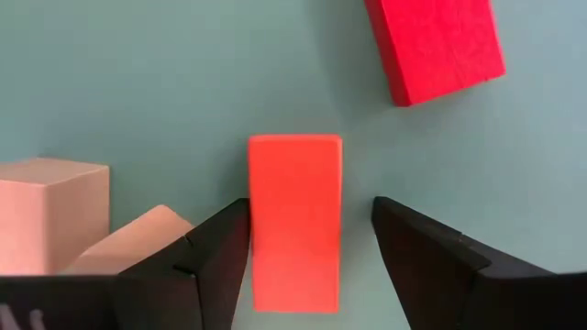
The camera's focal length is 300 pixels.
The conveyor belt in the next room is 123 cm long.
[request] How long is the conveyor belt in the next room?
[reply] 123 cm
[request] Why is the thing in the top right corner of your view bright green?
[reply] It's red, not green
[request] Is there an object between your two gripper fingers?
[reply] Yes, there is an orange-red block between them.
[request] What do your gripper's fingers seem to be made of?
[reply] Dark plastic or rubber
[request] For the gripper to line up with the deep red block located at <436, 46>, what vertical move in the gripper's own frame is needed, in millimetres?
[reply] up: 57 mm
